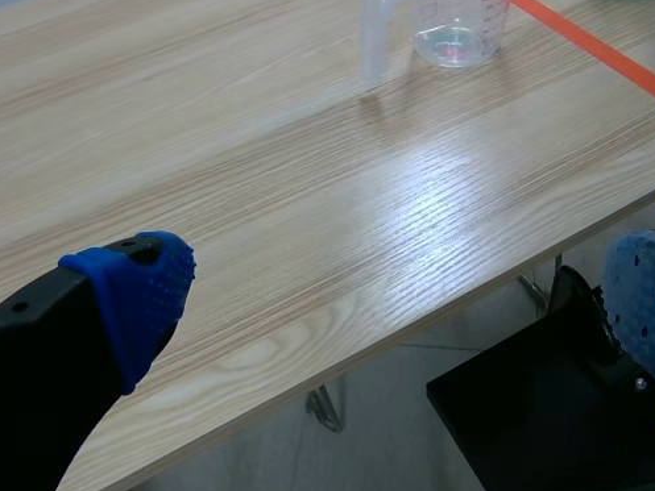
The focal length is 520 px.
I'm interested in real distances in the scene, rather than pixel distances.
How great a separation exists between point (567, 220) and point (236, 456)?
85.9 centimetres

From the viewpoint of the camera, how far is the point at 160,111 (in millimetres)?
449

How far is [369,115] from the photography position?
15.99 inches

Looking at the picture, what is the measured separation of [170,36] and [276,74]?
141 mm

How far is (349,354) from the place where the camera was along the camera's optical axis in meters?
0.291

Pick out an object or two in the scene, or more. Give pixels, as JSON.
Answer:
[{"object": "clear measuring cup", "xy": [452, 0]}]

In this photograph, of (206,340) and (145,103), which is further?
(145,103)

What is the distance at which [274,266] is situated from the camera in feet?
1.099

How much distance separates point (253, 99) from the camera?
440mm

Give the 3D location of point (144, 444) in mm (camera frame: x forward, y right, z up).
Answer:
(280, -96, -105)

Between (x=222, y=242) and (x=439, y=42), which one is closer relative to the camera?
(x=222, y=242)

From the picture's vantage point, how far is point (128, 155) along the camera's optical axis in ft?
1.378

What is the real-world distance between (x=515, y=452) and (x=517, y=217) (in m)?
0.246

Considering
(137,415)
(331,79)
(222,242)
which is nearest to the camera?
(137,415)

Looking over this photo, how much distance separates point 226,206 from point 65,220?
12.1cm

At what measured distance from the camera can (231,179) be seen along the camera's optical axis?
38.7 cm

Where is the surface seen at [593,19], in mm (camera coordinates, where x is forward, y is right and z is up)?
(437, 235, 201)

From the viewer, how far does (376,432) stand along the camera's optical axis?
0.979 metres
